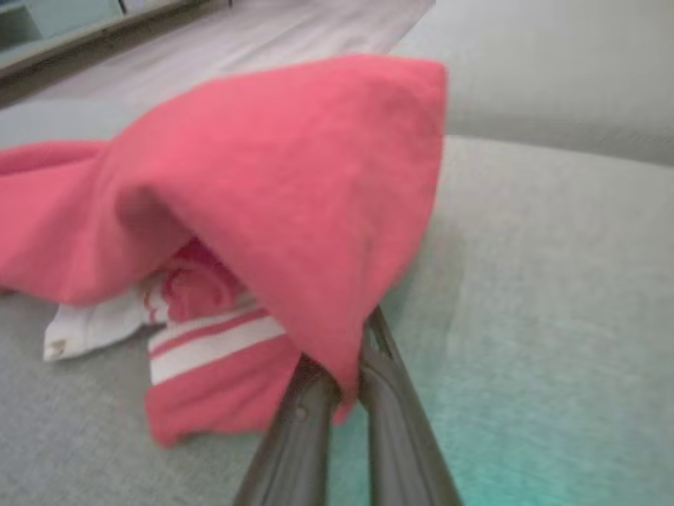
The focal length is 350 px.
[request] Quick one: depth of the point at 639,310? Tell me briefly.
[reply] Approximately 11.7 cm.
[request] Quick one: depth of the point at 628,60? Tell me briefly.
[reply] Approximately 35.2 cm.
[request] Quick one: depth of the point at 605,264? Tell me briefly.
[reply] Approximately 13.4 cm.
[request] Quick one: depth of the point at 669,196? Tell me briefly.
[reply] Approximately 16.5 cm.
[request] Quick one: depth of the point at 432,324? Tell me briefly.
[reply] Approximately 12.1 cm.
